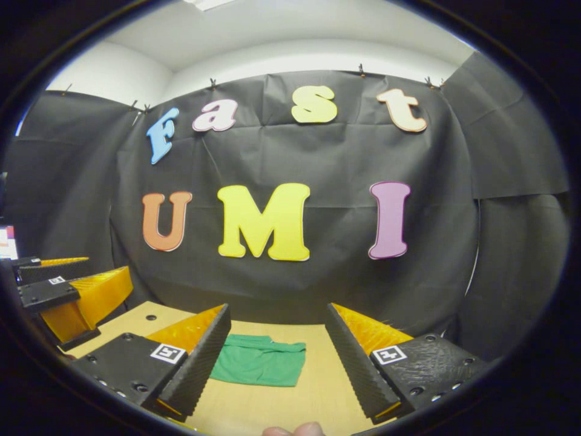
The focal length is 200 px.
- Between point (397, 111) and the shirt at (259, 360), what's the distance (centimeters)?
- 126.6 cm.
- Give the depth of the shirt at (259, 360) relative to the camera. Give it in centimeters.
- 45.0 cm.
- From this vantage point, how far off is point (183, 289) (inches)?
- 27.2 in.
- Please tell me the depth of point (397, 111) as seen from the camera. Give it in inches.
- 26.7 in.
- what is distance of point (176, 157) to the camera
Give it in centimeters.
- 77.4 cm.
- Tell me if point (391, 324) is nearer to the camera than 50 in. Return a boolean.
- True
